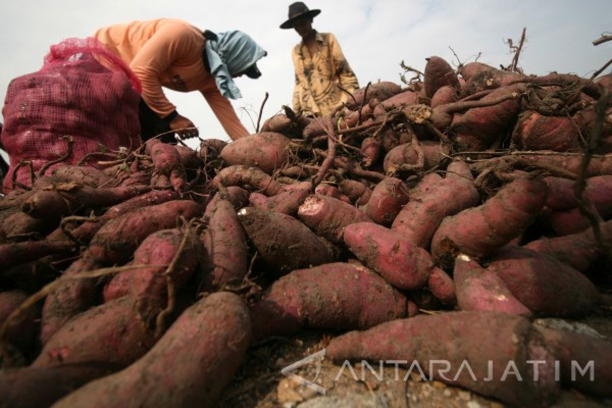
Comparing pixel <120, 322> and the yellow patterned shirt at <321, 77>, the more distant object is the yellow patterned shirt at <321, 77>.
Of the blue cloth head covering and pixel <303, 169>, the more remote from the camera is the blue cloth head covering.
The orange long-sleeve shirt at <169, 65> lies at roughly 156.0 cm from the camera.
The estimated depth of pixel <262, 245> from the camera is 75.7 cm.
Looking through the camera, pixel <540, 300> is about 70.1 cm away.
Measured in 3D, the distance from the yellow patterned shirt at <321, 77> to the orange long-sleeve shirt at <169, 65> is 83.0 cm.
